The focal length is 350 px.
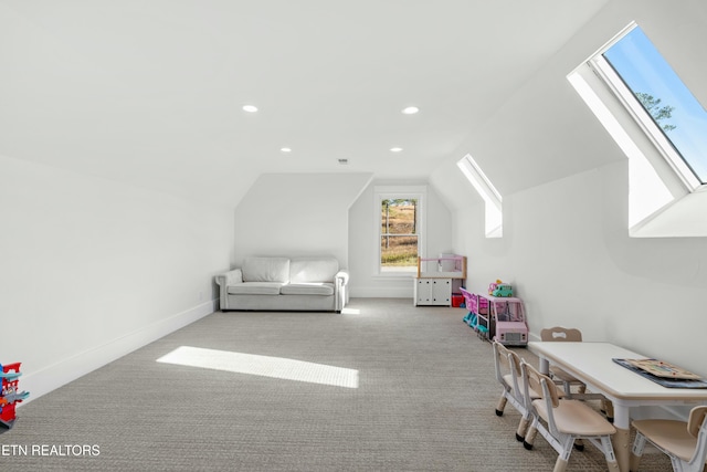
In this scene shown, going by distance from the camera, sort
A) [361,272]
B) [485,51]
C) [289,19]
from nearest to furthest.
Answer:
1. [289,19]
2. [485,51]
3. [361,272]

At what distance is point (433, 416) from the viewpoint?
2.45 m

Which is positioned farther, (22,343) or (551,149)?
(551,149)

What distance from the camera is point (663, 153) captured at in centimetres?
252

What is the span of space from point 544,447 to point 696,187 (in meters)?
2.07

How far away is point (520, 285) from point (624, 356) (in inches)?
86.2

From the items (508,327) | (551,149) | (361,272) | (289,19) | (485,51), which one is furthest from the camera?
(361,272)

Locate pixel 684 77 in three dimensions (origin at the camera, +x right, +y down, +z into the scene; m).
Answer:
(1.82, -0.87, 1.92)

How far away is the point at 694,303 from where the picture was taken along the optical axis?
204cm

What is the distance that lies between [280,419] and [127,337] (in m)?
2.39

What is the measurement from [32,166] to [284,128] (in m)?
2.29

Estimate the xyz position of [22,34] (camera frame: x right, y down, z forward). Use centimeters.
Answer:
(-186, -113, 197)

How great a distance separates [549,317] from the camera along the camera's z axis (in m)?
3.71

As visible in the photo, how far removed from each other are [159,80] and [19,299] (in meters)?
1.97

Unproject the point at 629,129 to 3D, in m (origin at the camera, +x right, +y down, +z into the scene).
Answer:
(2.05, -0.79, 2.60)

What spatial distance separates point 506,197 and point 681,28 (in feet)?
10.6

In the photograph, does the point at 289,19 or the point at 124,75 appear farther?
the point at 124,75

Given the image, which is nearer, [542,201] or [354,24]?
[354,24]

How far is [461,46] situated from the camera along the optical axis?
2.38m

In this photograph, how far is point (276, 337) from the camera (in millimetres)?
4445

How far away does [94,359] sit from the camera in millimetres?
3307

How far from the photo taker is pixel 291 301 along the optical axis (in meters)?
6.01

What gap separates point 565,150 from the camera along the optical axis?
3160 mm
